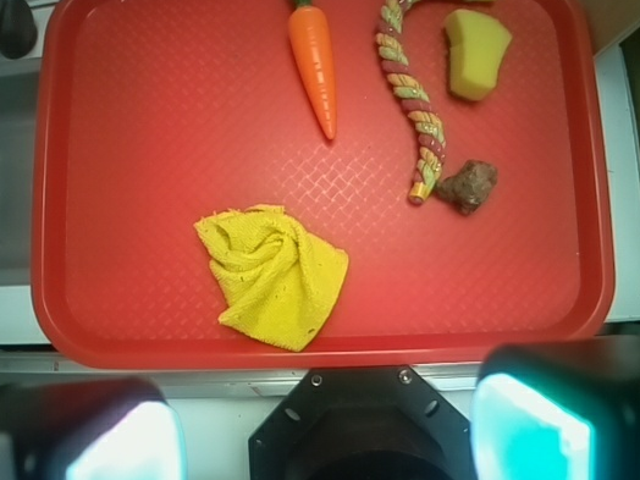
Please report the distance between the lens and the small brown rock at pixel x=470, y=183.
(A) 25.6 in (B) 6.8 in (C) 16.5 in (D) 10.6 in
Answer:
(D)
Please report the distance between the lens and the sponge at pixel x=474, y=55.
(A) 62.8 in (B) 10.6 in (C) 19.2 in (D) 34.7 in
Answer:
(B)
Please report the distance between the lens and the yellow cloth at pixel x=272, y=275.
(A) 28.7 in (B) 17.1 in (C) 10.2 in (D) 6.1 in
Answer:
(C)
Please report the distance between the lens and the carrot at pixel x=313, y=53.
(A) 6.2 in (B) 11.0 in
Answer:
(B)
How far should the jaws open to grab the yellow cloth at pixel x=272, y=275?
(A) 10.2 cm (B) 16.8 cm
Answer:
(A)
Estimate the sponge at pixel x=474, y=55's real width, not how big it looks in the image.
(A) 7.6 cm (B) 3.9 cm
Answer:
(B)
